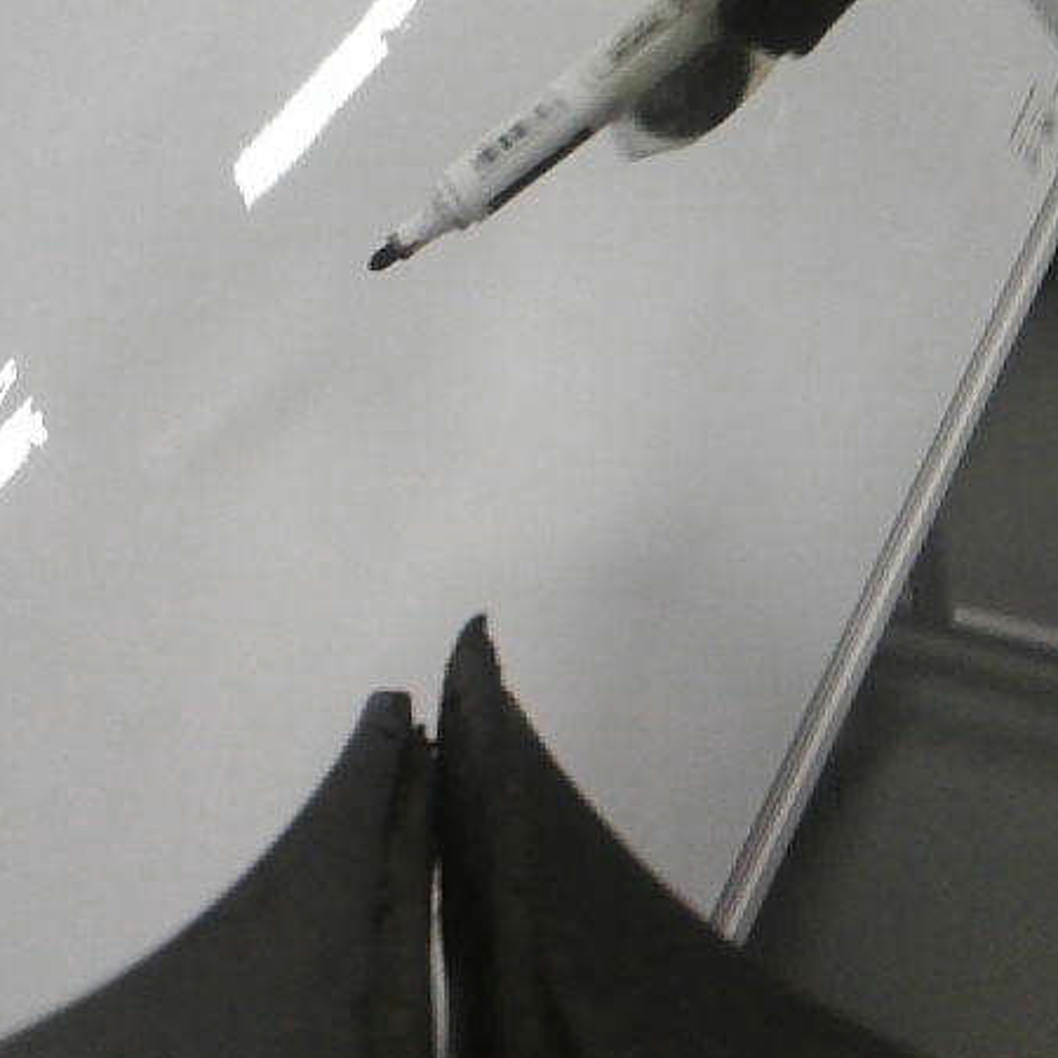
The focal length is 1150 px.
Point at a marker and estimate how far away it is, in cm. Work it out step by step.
Position in the image: (593, 90)
Opposite edges: (525, 108), (562, 156)
Size in the image = sqrt((562 - 525)^2 + (156 - 108)^2) = 61 px
True size ≈ 1.3 cm
Depth = focal length * true size / size in the image = 1150 * 1.3 / 61 = 24.5 cm
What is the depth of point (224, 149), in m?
0.394
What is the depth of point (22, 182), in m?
0.360
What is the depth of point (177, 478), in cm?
36.8
